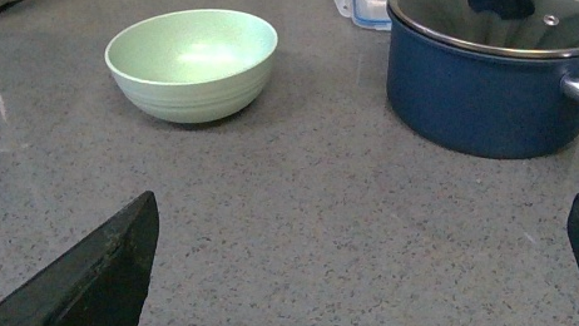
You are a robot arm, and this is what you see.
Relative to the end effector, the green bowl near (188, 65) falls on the left.
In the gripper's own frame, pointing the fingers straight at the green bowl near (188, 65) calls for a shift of 120 millimeters to the left and 131 millimeters down.
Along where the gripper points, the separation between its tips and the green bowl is 321 millimeters.
